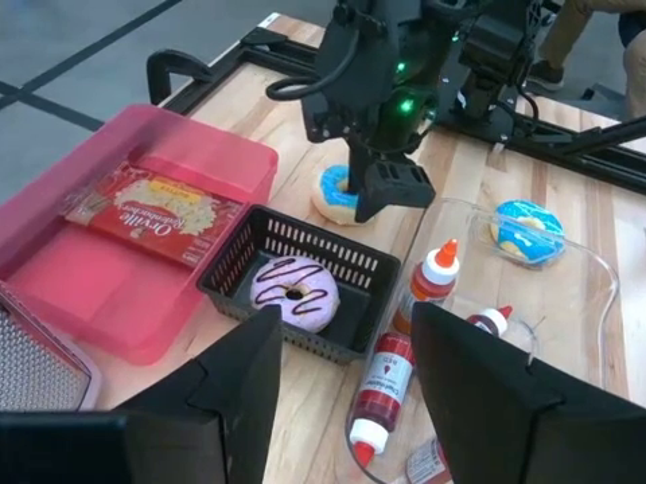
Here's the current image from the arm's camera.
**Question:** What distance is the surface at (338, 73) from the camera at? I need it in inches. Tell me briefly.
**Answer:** 12 inches or so.

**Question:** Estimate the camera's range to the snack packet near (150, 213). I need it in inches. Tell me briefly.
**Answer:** 18 inches.

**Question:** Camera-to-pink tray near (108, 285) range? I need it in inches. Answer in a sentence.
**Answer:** It's about 16 inches away.

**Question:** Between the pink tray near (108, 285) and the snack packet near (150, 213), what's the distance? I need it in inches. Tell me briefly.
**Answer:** Just about 4 inches.

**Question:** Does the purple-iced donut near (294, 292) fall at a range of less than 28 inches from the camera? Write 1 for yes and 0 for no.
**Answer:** 1

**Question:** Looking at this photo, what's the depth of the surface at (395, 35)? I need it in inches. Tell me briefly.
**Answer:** 12 inches, roughly.

